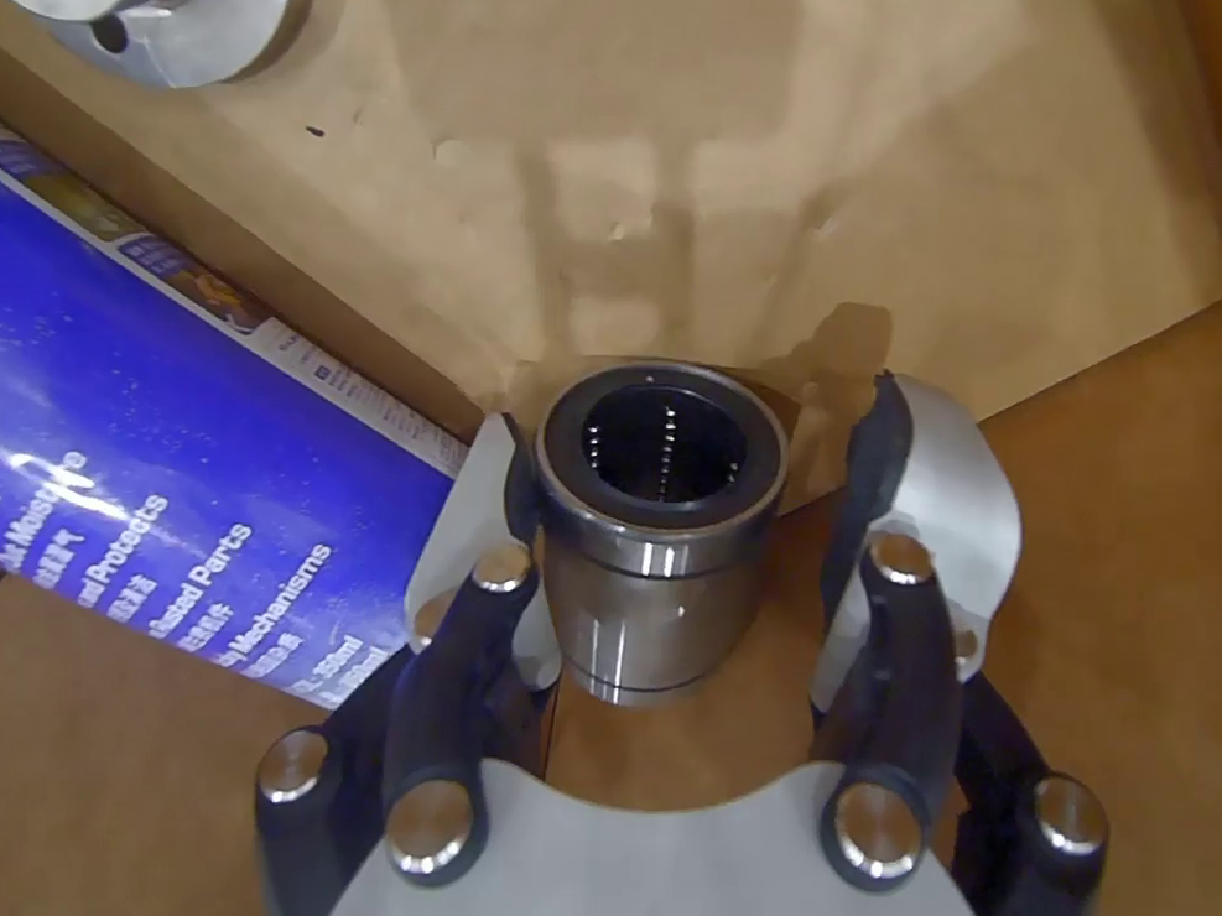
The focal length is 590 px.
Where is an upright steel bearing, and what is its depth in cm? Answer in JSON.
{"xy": [659, 531], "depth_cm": 9.7}
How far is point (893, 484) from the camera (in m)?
0.091
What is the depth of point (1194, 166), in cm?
10.3
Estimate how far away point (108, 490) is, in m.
0.087
